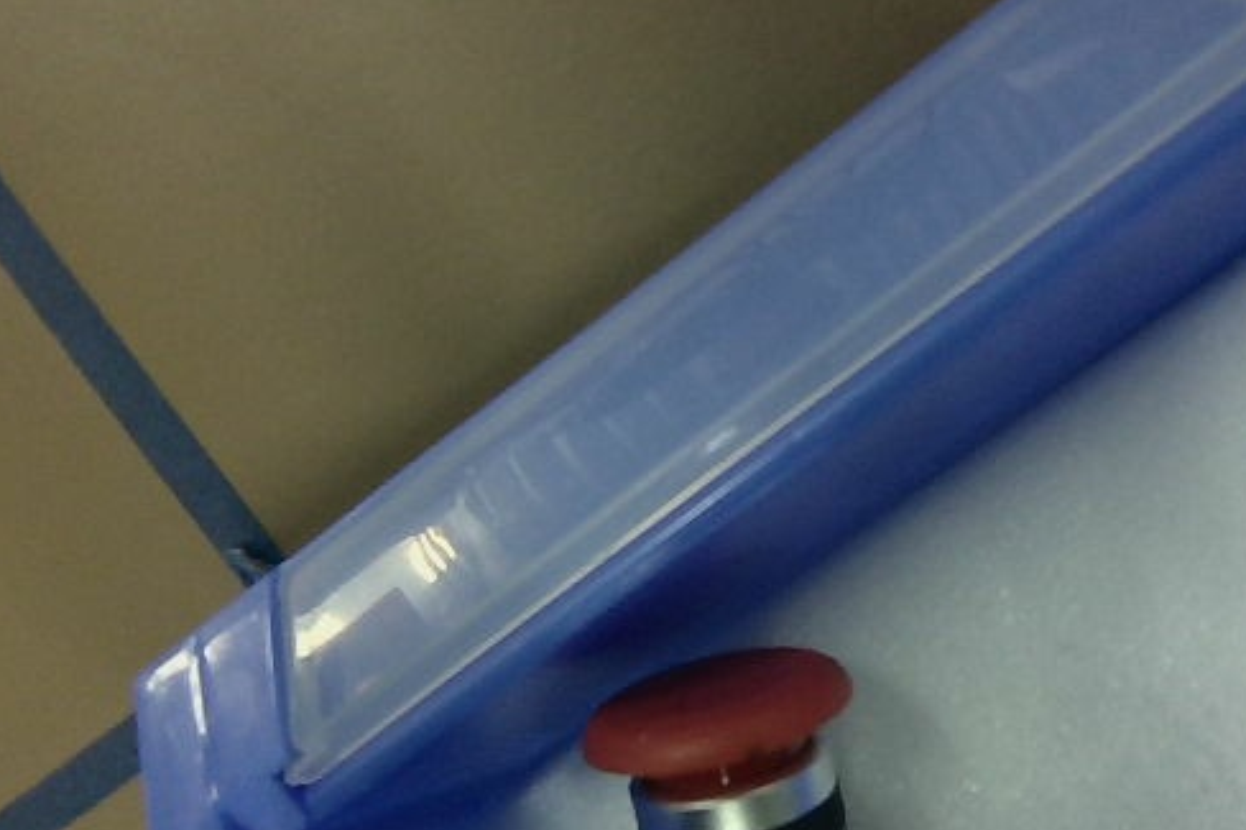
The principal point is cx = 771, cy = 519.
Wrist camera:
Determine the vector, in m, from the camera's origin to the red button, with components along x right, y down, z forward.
(-0.006, 0.026, 0.156)
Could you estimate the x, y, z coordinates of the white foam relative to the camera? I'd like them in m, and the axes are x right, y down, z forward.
(0.072, 0.019, 0.193)
